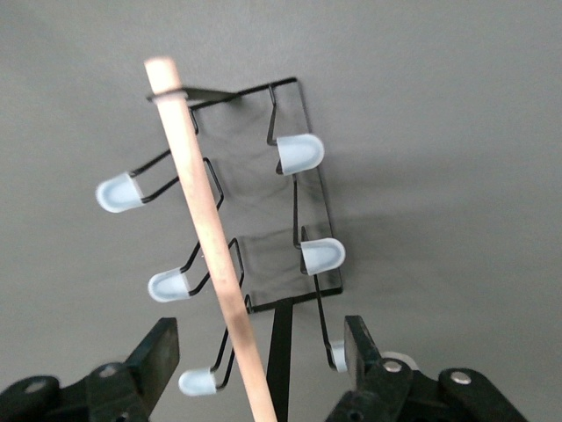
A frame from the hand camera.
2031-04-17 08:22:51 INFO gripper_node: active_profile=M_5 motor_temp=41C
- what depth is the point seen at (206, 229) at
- 177 mm
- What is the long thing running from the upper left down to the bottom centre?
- a wooden stick
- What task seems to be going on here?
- A robot gripper seems to be placing a wooden stick on a black wire rack or taking it off.
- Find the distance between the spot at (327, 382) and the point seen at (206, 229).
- 323 mm
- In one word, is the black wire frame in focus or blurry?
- Focused
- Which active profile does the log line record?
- M_5
